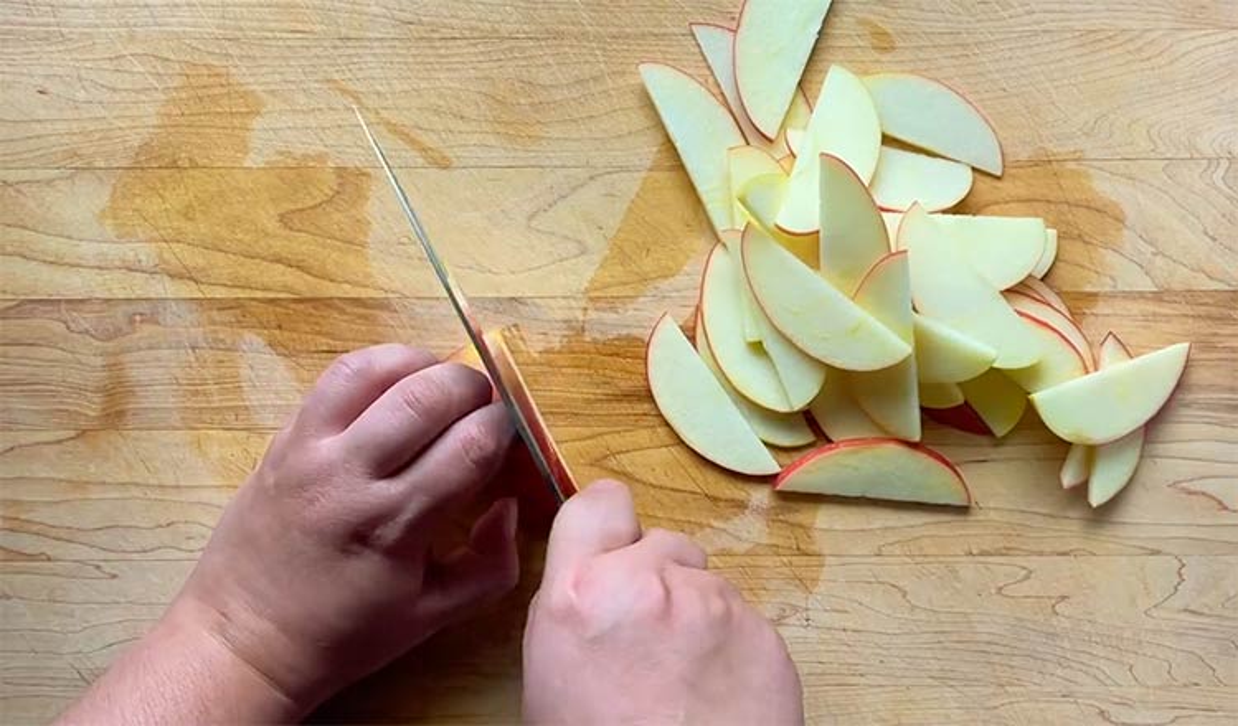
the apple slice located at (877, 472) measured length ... 2.7 inches
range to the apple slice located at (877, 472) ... 29.9 inches
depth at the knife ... 27.4 inches
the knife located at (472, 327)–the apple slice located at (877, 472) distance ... 7.0 inches
